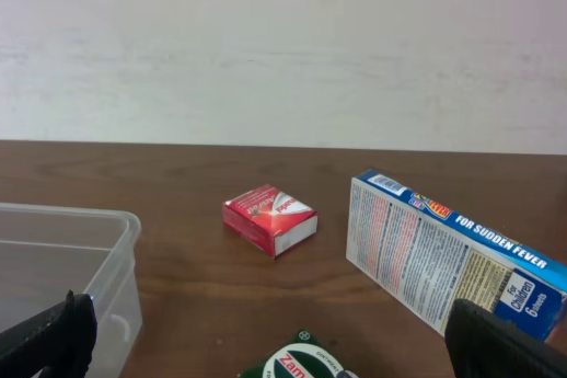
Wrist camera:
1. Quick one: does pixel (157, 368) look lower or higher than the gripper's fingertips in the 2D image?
In the 2D image, pixel (157, 368) appears lower than the gripper's fingertips.
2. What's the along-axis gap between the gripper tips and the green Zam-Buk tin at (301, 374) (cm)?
Estimated 9.2 cm.
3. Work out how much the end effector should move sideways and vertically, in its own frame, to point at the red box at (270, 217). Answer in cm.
In the gripper frame, pointing the fingers straight at the red box at (270, 217) calls for a shift of 0.1 cm to the left and 10.4 cm down.
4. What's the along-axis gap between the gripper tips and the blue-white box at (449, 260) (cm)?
Estimated 14.6 cm.
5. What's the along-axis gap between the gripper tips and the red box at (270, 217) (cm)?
Estimated 25.8 cm.
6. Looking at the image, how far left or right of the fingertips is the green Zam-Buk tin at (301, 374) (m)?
For the green Zam-Buk tin at (301, 374): 0.020 m to the right.
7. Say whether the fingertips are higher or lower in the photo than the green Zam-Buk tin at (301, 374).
In the photo, the fingertips appear higher than the green Zam-Buk tin at (301, 374).
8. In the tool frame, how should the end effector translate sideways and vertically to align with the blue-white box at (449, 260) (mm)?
The sideways and vertical offset from the gripper's axis to the blue-white box at (449, 260) is 130 mm to the right and 80 mm down.
